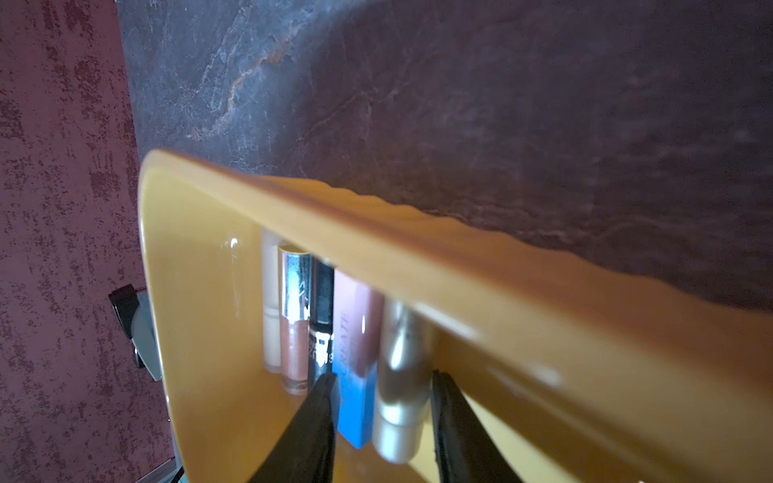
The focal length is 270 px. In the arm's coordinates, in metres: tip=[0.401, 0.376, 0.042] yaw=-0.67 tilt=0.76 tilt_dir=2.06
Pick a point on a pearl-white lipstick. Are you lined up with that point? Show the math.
Pearl-white lipstick: pixel (399, 376)
Where the gripper would land if it went straight down: (384, 389)
Offset right in the image ≈ 0.006 m
Offset up in the image ≈ 0.007 m
Image right, in the arm's axes = (cos(yaw), sin(yaw)) = (cos(-0.67), sin(-0.67)) = (0.784, -0.621)
Image up, in the arm's axes = (-sin(yaw), cos(yaw)) = (0.621, 0.784)
Move = offset right × image right + offset up × image up = 0.006 × (0.784, -0.621) + 0.007 × (0.621, 0.784) = (0.009, 0.002) m
Target = tip + move = (0.401, 0.376) + (0.009, 0.002) = (0.410, 0.378) m
Length of the move = √(0.009² + 0.002²) = 0.009 m
Lined up (within 0.02 m)? 0.009 < 0.02, so yes
